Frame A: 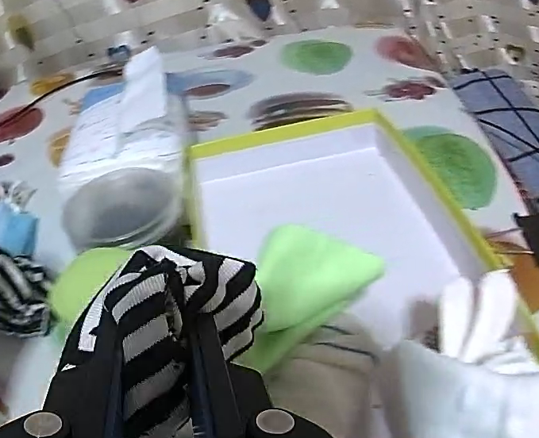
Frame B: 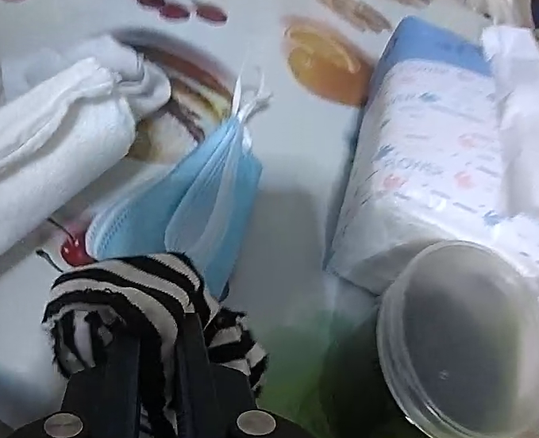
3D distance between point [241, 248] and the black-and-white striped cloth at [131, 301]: 10 cm
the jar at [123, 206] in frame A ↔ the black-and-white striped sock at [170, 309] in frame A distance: 17 cm
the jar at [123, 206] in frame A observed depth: 27 cm
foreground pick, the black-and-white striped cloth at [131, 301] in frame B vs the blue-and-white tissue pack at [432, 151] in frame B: the black-and-white striped cloth
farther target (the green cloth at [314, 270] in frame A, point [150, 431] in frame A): the green cloth at [314, 270] in frame A
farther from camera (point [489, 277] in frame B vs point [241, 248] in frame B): point [241, 248] in frame B
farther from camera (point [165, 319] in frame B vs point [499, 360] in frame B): point [499, 360] in frame B
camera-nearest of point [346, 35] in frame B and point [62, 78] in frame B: point [62, 78] in frame B
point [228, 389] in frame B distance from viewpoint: 10 cm
